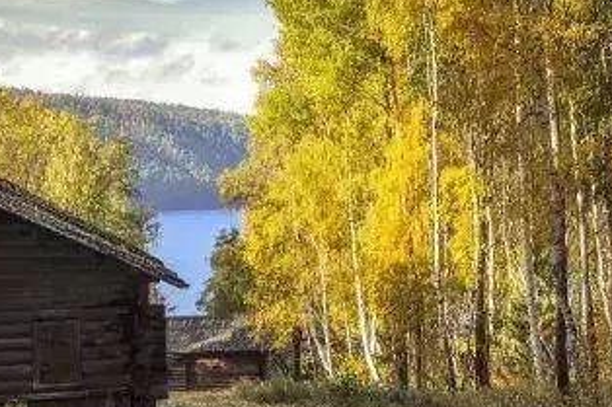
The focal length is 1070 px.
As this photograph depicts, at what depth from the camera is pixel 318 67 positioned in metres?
31.9

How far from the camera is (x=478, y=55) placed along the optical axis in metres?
23.0

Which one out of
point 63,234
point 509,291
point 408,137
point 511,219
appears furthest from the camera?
point 509,291

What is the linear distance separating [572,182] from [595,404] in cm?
672

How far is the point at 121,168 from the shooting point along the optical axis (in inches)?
2556

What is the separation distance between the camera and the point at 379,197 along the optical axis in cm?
3178

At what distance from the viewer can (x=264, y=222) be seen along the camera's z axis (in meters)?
40.3

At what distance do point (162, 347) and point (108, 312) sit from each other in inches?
79.6

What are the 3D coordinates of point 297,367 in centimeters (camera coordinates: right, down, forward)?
(-43, 814, 5297)

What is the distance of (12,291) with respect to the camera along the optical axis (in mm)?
25989

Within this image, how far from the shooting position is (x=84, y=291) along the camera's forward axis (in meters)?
26.5

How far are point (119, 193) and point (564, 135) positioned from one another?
39804 mm

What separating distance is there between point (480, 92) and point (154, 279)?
9.18m

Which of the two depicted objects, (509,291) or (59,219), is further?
(509,291)

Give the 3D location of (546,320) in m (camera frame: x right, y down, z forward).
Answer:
(10.43, 5.07, 46.02)

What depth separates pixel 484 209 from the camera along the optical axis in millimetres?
27210

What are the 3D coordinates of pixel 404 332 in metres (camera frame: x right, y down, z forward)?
(3.17, 4.14, 34.22)

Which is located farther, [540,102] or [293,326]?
[293,326]

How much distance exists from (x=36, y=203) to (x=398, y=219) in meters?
10.2

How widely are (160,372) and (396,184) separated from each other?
28.4ft

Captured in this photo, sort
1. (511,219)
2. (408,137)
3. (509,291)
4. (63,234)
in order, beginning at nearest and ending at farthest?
(63,234) → (408,137) → (511,219) → (509,291)

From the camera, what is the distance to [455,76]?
26344mm

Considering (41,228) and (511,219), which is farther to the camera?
(511,219)
